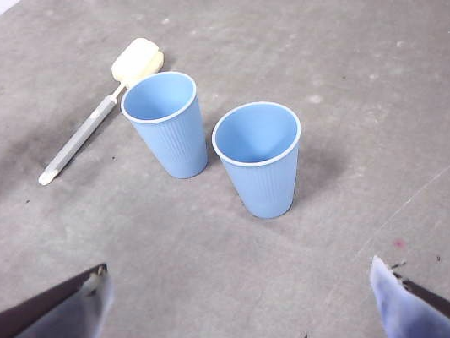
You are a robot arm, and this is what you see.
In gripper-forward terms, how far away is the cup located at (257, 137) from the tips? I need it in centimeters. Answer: 27.8 cm
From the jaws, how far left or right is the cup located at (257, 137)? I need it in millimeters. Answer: 13 mm to the right
